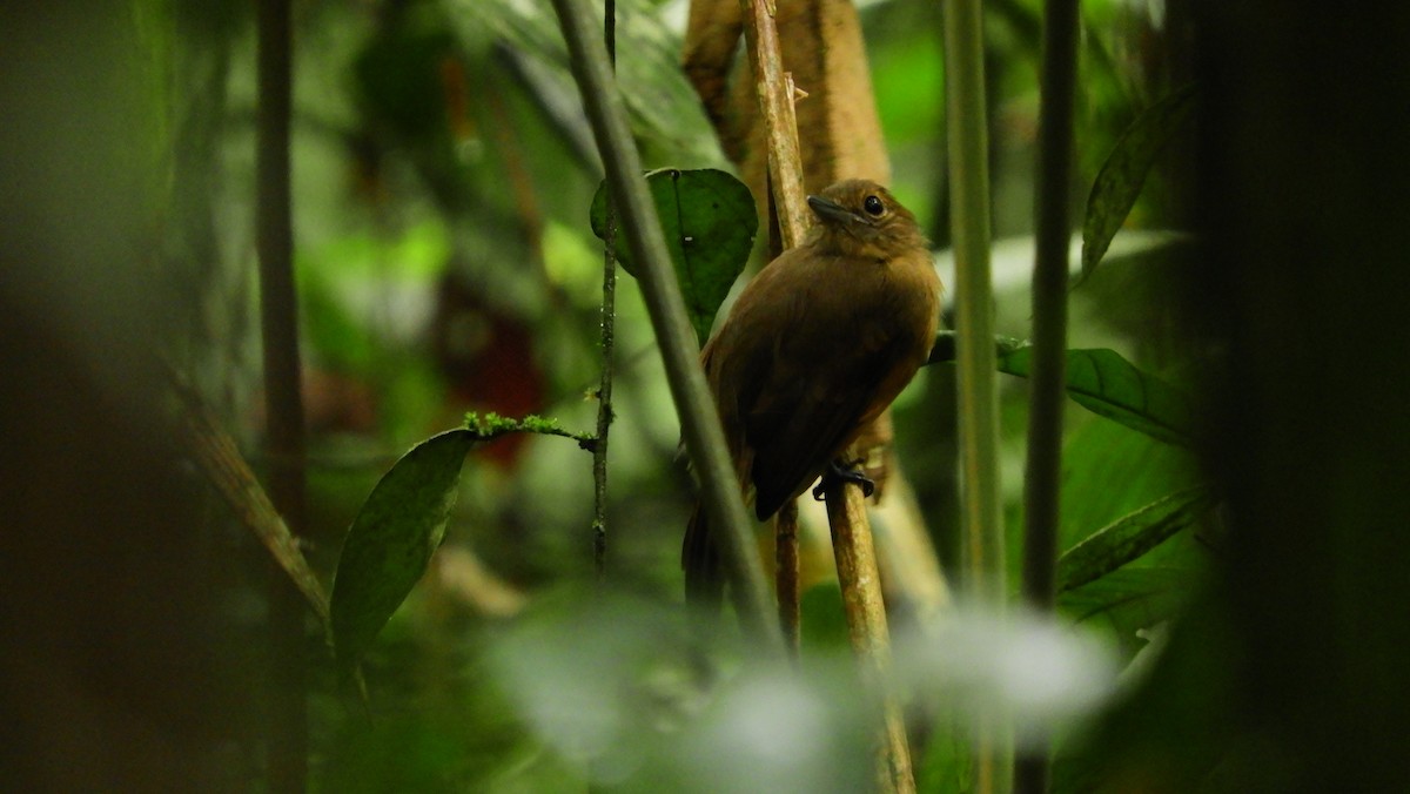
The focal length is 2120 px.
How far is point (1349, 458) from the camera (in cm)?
41.2
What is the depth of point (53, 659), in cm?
47.4
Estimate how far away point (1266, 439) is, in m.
0.419
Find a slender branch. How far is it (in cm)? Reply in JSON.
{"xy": [247, 496], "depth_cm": 61.6}
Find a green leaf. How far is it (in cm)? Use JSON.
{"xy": [394, 539], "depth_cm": 63.0}
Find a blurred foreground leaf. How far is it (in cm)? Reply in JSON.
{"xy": [1101, 385], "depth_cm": 66.7}
